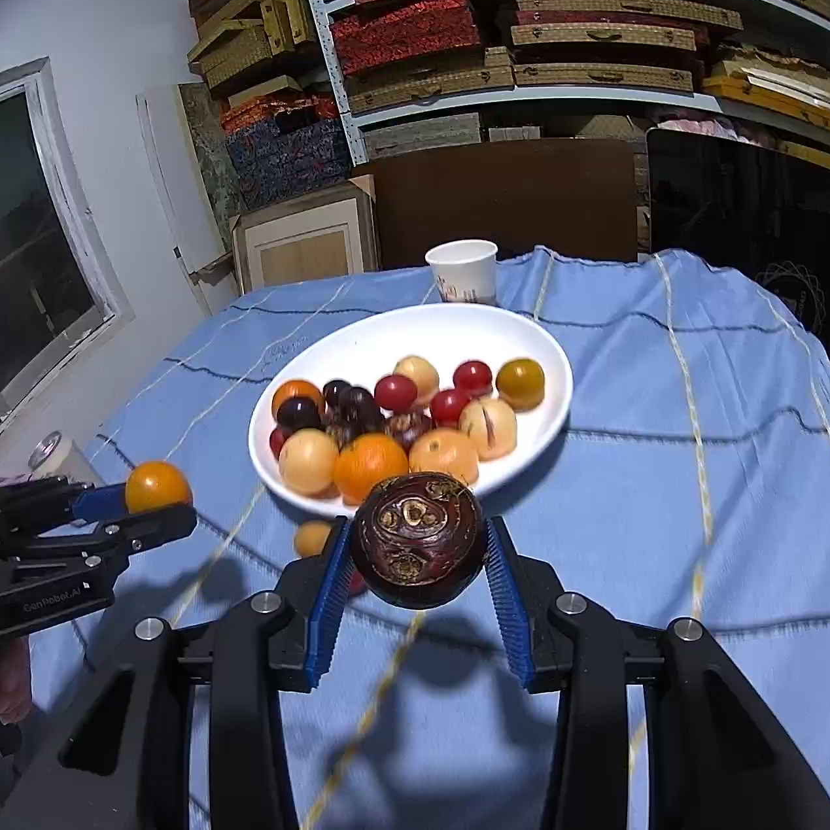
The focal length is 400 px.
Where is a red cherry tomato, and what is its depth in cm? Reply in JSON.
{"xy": [394, 394], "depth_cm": 27.9}
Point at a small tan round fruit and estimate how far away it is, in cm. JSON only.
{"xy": [307, 456], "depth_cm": 24.2}
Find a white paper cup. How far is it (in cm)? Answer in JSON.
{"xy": [463, 264], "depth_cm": 35.5}
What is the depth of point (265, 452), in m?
0.29
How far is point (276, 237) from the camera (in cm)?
131.7
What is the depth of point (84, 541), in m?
0.12
